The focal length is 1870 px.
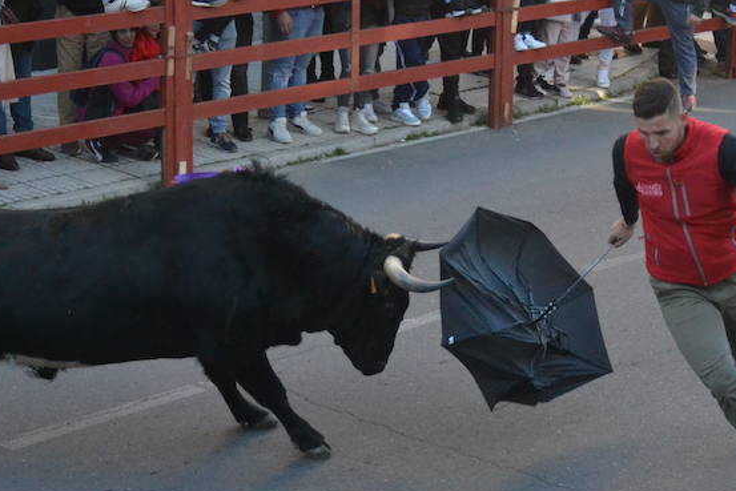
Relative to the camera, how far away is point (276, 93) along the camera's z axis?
520 inches

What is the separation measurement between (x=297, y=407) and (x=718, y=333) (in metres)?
2.18

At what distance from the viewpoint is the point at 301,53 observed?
1328cm

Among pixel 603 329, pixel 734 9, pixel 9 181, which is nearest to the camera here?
pixel 603 329

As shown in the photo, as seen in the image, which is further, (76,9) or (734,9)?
(734,9)

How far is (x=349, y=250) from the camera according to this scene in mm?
7887

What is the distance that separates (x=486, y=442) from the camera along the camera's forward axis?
27.6 feet

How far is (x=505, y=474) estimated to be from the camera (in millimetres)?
8023

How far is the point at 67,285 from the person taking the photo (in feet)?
25.5

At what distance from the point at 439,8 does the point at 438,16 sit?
2.6 inches

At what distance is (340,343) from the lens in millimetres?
8082

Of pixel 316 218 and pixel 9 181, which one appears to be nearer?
pixel 316 218

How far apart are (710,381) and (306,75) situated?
6.92 meters

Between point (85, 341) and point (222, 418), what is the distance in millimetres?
1056

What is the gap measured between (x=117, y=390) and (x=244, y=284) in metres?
1.45

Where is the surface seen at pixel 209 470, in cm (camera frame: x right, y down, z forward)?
(-68, 96, 803)

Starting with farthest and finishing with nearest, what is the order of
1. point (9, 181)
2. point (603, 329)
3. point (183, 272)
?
1. point (9, 181)
2. point (603, 329)
3. point (183, 272)

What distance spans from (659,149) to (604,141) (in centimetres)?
690

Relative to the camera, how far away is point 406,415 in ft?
28.6

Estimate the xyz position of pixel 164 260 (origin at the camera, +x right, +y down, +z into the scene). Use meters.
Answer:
(-0.85, 0.06, 7.82)

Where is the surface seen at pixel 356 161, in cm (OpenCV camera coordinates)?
(-8, -60, 1340)

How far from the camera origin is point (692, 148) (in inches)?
292

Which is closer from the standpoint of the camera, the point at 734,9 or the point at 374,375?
the point at 374,375
